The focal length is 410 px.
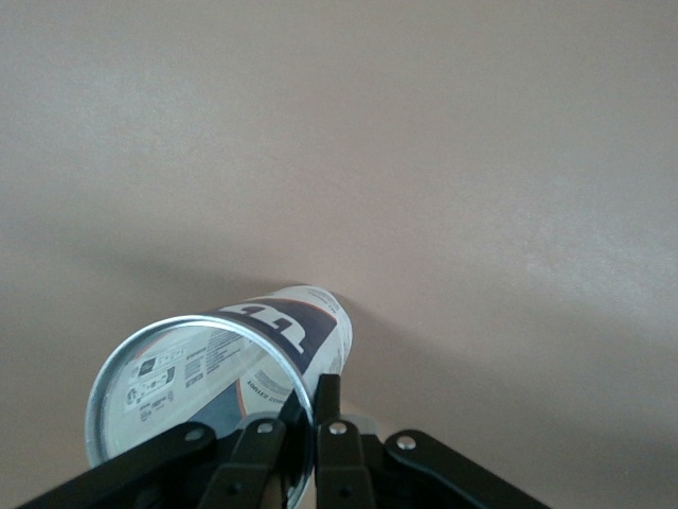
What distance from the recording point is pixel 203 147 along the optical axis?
33.4cm

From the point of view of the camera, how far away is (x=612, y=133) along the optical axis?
315 millimetres

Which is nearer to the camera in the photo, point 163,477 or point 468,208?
point 163,477

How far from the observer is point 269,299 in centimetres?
22.4

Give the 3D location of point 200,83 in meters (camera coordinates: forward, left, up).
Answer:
(0.332, 0.115, 0.143)

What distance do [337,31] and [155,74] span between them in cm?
15.3

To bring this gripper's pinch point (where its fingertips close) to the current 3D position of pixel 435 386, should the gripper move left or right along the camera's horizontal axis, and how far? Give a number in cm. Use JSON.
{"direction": "right", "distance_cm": 8.5}

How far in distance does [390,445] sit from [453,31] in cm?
31.9

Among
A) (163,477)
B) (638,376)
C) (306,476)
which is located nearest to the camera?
(163,477)

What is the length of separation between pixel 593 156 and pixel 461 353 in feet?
0.607

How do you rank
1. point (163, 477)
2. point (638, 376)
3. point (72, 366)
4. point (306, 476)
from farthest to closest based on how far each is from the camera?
point (72, 366) > point (638, 376) > point (306, 476) > point (163, 477)

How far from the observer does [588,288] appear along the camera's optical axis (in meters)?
0.320

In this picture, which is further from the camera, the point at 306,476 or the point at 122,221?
the point at 122,221

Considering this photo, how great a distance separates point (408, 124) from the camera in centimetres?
32.4

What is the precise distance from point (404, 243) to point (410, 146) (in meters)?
0.076

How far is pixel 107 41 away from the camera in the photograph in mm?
336

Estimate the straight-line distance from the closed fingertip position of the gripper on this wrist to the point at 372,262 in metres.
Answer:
0.179

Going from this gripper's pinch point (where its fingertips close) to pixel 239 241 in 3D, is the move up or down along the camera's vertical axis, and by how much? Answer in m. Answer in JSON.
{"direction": "up", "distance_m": 0.077}

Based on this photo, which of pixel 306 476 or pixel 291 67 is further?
pixel 291 67

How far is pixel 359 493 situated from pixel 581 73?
0.350m

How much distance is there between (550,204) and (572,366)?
0.129m

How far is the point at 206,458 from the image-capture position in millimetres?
106

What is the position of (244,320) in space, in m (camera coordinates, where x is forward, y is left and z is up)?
(0.143, 0.034, -0.022)

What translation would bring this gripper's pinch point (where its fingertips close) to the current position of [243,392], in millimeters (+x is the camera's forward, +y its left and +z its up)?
(47, 41, -7)

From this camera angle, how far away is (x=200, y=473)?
0.106m

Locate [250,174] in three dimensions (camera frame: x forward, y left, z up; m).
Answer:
(0.333, 0.074, 0.069)

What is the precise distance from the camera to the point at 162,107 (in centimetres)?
33.5
